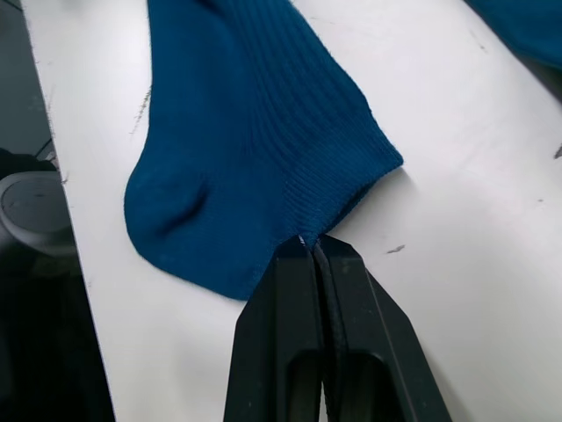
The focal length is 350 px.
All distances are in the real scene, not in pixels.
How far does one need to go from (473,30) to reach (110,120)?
0.503 feet

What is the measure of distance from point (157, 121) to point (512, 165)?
0.127 m

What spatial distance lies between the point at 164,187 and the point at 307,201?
51mm

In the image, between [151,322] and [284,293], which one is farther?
[151,322]

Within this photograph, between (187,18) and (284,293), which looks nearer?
(284,293)

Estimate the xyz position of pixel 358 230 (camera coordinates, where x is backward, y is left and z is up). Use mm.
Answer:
(-109, -25, -7)

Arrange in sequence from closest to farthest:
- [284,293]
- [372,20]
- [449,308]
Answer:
[284,293]
[449,308]
[372,20]

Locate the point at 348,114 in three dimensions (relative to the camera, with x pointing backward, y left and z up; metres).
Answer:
(-0.107, -0.021, 0.030)

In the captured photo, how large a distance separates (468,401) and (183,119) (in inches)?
5.11

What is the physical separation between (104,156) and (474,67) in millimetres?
150

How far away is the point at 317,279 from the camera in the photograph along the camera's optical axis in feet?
0.244

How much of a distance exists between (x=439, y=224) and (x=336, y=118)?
4.7 cm

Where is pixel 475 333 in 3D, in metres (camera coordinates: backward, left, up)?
(-0.099, -0.057, -0.036)

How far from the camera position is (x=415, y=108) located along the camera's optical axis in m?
0.120

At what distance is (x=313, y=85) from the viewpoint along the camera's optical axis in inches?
4.34

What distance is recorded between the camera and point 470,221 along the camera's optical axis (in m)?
0.108

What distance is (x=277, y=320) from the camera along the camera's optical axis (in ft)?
0.203

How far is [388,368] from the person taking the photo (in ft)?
0.186

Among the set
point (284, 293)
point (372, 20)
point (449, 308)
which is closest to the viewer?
point (284, 293)

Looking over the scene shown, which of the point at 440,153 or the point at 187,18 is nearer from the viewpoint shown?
the point at 440,153

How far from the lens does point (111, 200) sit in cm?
13.5

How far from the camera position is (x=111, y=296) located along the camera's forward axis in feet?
0.393

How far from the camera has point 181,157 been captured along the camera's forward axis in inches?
4.82
